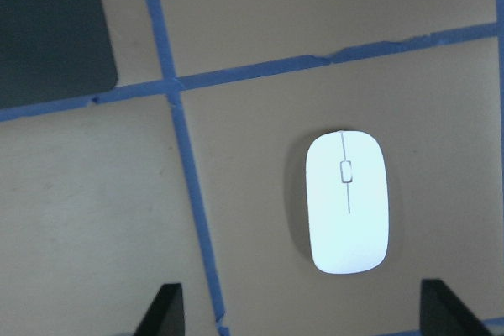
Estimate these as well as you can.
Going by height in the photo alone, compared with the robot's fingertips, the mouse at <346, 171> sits higher.
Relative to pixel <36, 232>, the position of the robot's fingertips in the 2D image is lower.
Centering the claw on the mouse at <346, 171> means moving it 1.7 in right and 1.0 in up.
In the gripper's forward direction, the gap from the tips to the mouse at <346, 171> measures 5.1 in.
